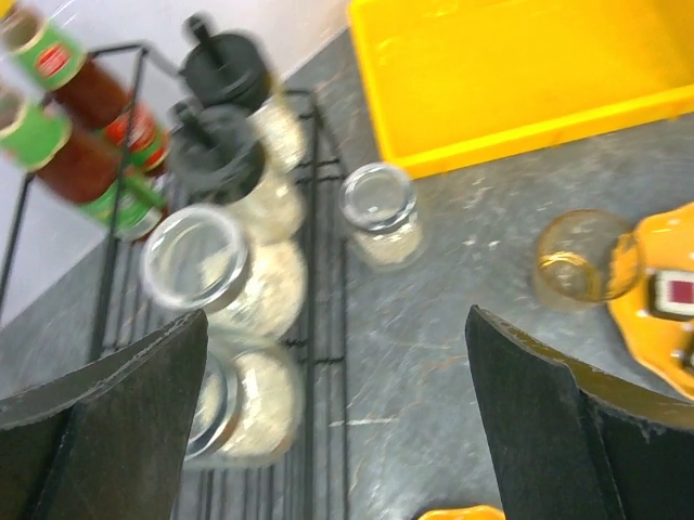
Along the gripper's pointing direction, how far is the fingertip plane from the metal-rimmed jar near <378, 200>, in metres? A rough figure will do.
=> 0.24 m.
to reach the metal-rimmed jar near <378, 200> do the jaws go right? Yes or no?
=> Yes.
